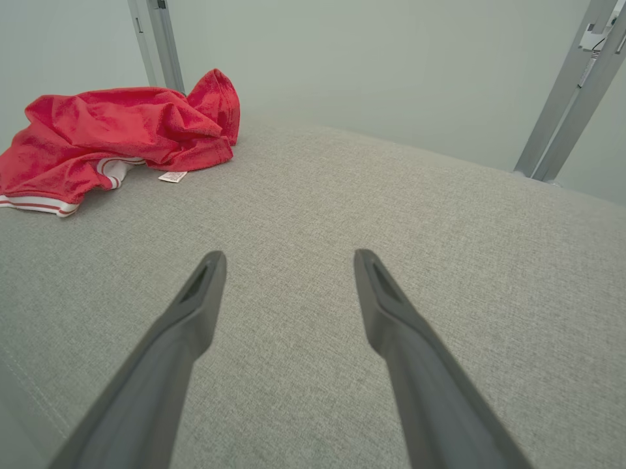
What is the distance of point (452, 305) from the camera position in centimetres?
24.9

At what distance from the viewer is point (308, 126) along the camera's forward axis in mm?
517

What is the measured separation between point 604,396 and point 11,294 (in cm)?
45.8

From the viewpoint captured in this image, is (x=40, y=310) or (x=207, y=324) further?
(x=40, y=310)

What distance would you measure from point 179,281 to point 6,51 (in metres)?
0.706

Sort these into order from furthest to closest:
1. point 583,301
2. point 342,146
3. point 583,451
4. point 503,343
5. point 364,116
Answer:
point 364,116
point 342,146
point 583,301
point 503,343
point 583,451

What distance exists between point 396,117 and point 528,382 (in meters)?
0.650

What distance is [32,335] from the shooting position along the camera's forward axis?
0.237 metres

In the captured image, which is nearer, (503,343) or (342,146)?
(503,343)

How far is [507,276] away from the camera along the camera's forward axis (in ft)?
0.896

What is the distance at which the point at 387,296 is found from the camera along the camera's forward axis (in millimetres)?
90

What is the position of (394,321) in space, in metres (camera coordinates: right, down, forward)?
(0.020, 0.022, 0.082)

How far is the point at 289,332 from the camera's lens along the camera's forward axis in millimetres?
230

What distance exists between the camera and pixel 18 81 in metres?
0.585

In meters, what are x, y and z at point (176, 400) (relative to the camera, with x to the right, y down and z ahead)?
(-0.030, 0.037, 0.067)

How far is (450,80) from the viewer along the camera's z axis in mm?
659

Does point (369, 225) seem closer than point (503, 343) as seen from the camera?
No

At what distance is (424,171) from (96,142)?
0.381 metres

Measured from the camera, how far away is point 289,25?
742mm

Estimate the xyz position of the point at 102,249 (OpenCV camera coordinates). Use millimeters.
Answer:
(-202, 15, 288)

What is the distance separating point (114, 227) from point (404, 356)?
324 mm

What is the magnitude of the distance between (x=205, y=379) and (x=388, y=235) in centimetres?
19.5

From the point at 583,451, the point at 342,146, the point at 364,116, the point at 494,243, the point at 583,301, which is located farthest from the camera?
the point at 364,116
